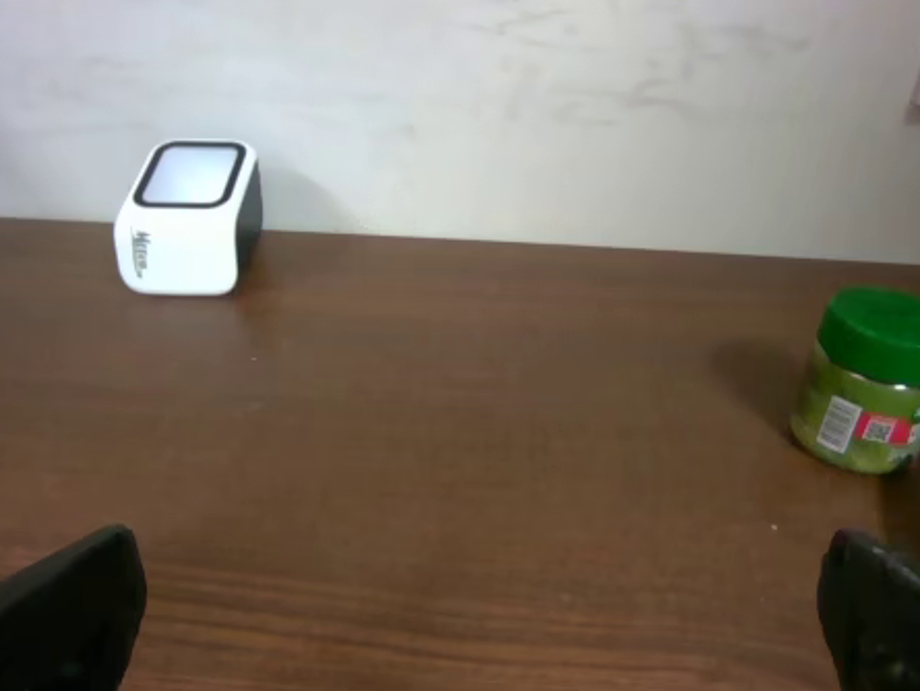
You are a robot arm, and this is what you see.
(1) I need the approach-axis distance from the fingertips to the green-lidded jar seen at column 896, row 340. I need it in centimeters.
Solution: 22.7 centimeters.
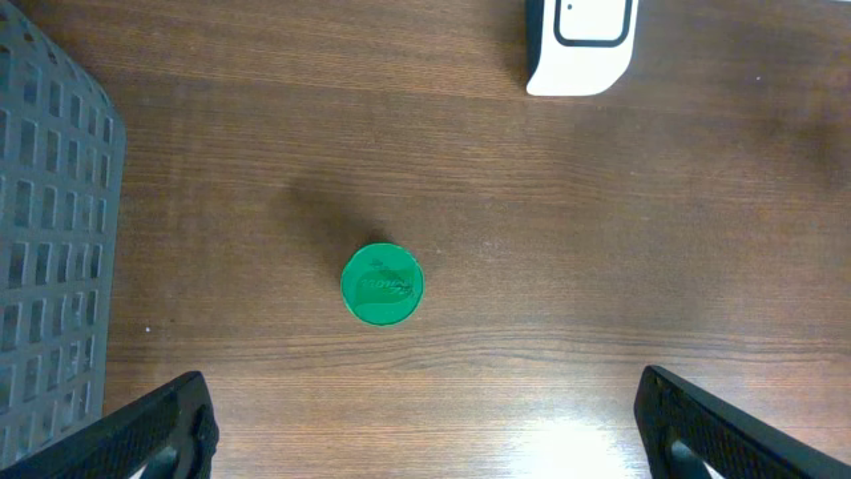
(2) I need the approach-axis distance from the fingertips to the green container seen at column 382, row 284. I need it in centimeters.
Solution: 21.9 centimeters.
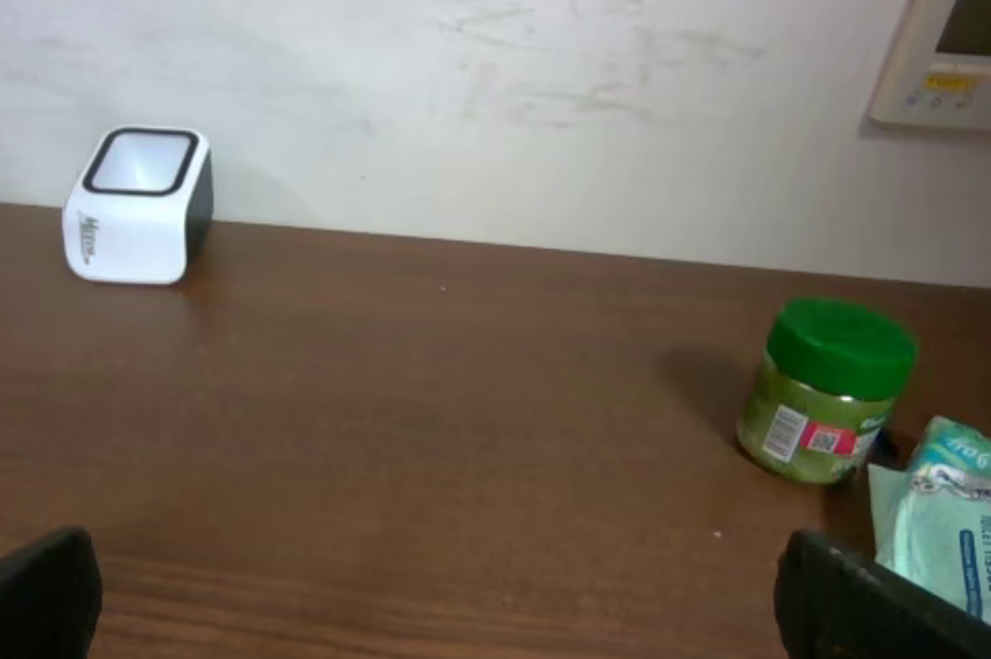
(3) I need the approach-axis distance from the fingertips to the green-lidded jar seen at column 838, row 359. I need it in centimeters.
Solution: 22.6 centimeters.
